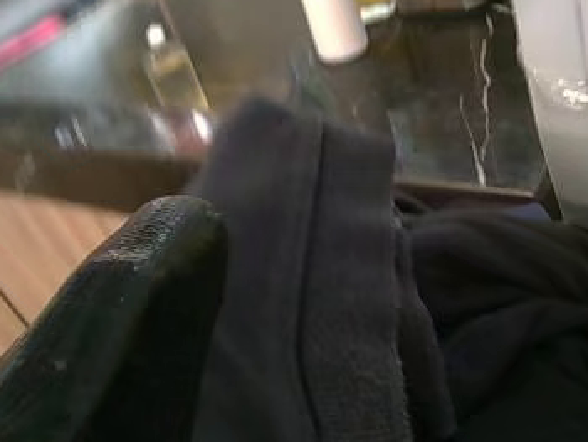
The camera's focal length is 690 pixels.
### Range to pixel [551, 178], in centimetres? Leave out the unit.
27.2

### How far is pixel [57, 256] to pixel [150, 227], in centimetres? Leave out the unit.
85.6

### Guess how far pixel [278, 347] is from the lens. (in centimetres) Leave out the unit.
15.9

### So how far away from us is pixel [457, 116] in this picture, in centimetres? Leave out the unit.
51.9

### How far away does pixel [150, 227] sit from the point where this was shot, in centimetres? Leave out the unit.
8.8

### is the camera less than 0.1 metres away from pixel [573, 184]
no

